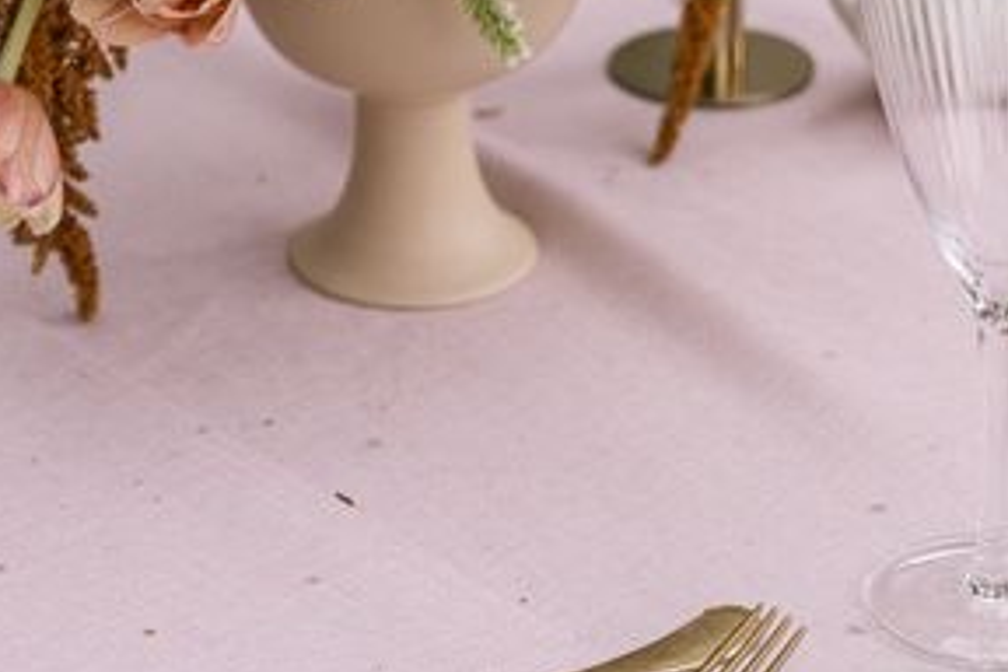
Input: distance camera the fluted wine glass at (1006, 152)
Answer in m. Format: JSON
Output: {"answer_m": 1.612}
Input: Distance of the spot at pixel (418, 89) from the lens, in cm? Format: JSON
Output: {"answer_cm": 182.5}
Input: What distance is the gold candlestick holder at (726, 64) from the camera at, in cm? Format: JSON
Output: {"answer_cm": 202.3}
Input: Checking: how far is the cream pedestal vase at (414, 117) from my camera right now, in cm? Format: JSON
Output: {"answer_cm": 186.6}
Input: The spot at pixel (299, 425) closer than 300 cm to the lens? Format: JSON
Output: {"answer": true}
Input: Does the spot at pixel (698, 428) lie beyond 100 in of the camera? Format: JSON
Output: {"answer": false}
